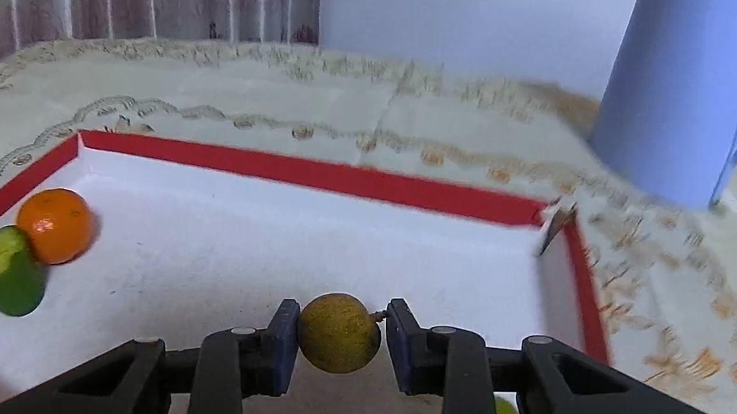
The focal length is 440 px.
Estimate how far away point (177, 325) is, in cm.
18.5
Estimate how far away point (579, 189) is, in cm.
31.0
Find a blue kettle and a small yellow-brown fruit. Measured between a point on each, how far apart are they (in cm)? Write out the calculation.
Blue kettle: at (700, 72), depth: about 25.8 cm
Small yellow-brown fruit: at (339, 331), depth: about 12.5 cm
Difference in the image plane: about 32.6 cm
Depth difference = 25.8 - 12.5 = 13.3 cm
Straight-line distance = sqrt(difference in the image plane^2 + depth difference^2) = sqrt(32.6^2 + 13.3^2) = 35.2 cm
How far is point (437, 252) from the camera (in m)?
0.234
